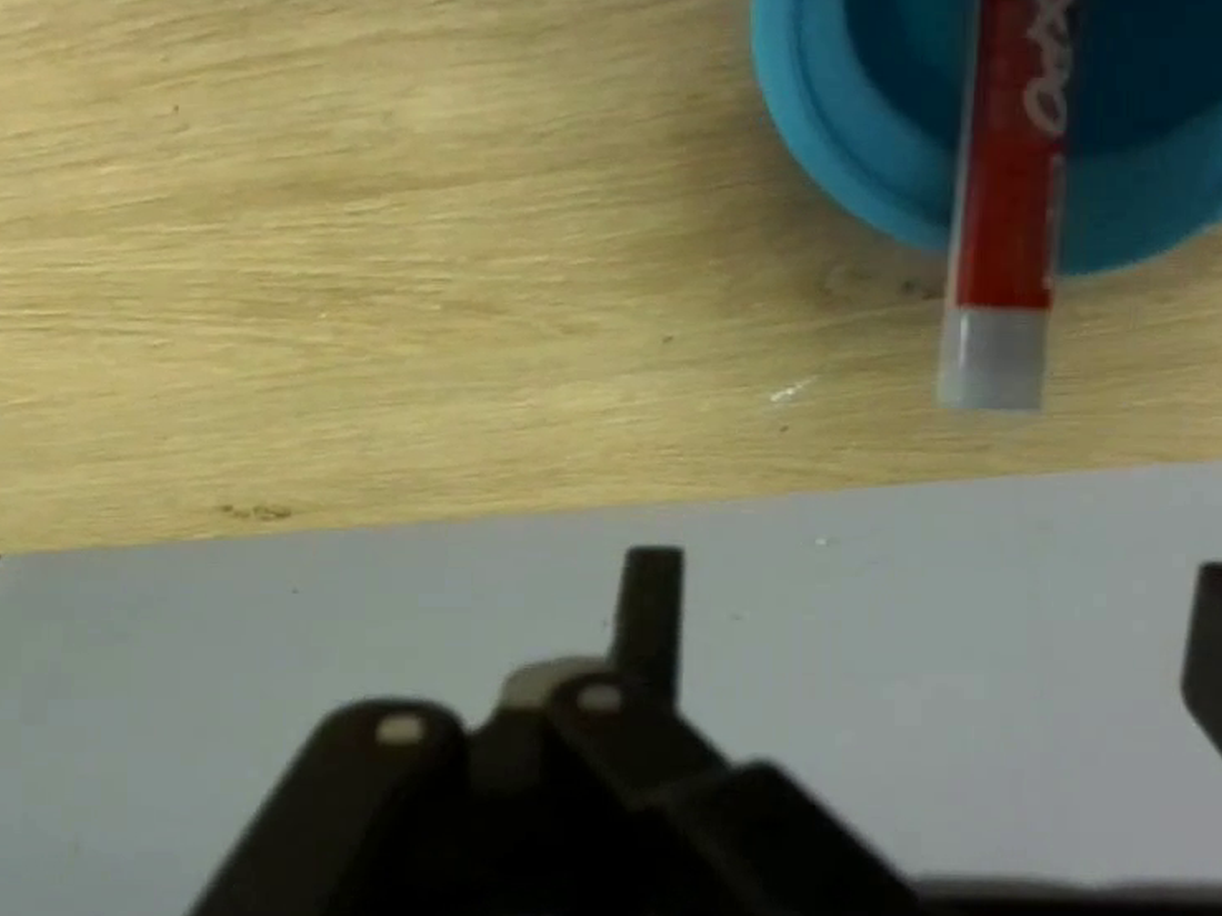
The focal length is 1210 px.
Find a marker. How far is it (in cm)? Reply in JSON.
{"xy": [1011, 156], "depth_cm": 19.4}
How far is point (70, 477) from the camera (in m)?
0.402
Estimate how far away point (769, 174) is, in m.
0.292
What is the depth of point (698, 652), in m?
0.751
